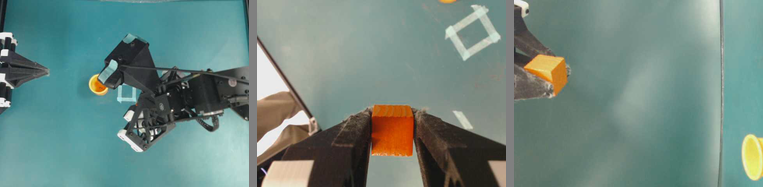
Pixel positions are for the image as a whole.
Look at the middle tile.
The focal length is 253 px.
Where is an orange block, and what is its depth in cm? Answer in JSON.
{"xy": [393, 130], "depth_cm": 13.4}
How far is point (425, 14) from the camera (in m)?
0.421
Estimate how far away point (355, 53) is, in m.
0.460
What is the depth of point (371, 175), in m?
0.517
